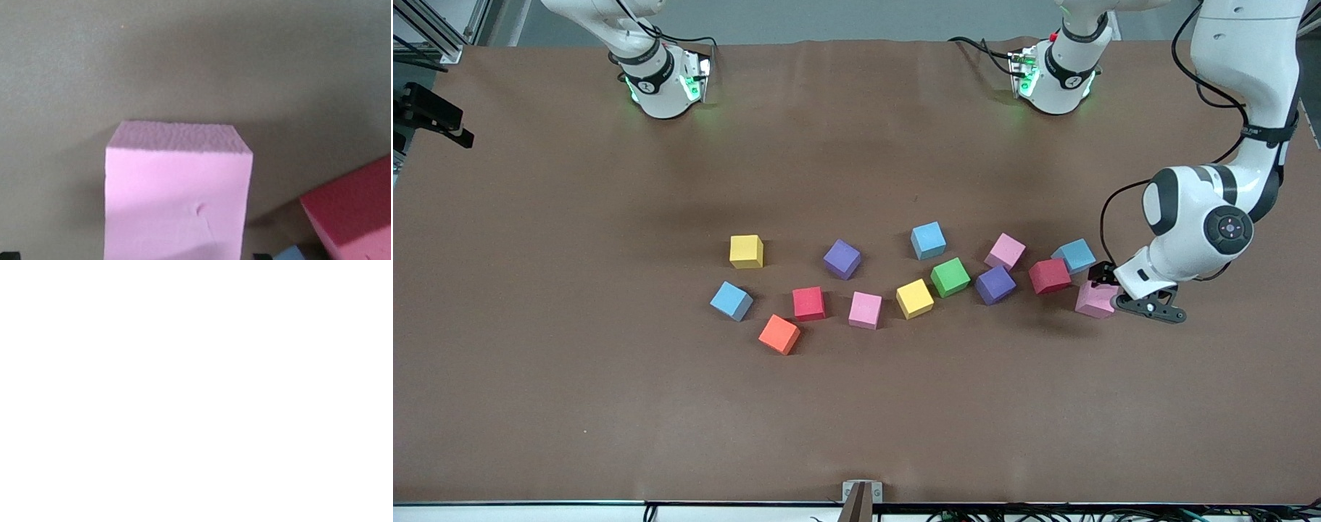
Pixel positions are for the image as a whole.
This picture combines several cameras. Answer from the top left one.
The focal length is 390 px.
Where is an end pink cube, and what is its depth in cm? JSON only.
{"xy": [176, 207], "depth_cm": 16.0}
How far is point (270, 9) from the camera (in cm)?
20.3
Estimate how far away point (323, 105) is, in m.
0.211
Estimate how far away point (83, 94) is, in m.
0.214
